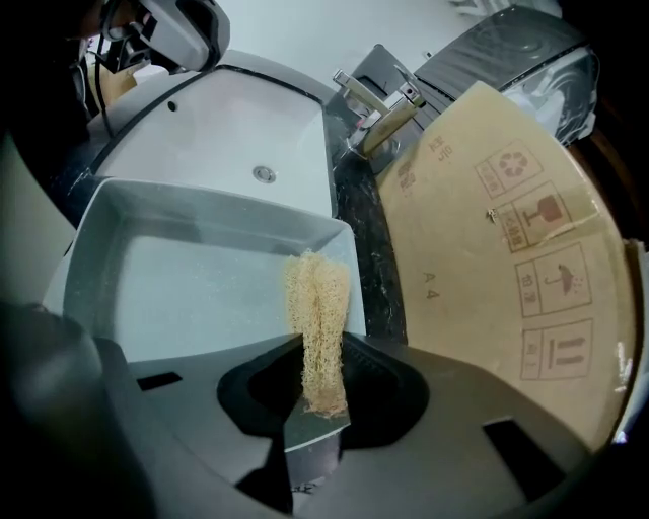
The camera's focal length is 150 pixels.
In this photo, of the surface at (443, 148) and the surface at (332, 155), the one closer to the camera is the surface at (443, 148).
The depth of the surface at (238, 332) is 4 inches.
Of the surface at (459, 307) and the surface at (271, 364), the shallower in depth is the surface at (271, 364).
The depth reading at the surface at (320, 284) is 4 inches.
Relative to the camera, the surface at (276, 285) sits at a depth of 5 inches.
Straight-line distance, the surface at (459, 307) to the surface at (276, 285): 8 inches.
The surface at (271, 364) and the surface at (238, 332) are 2 inches apart.
